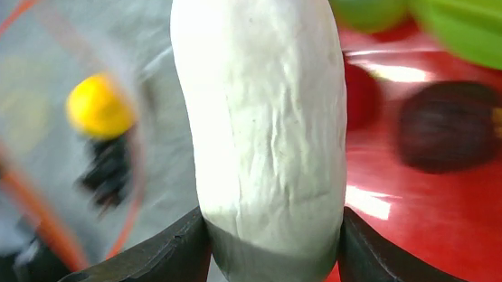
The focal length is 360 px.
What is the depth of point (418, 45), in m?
0.270
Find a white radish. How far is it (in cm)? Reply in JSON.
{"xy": [258, 52], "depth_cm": 9.2}
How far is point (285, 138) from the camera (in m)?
0.100
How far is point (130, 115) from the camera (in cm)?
41.9
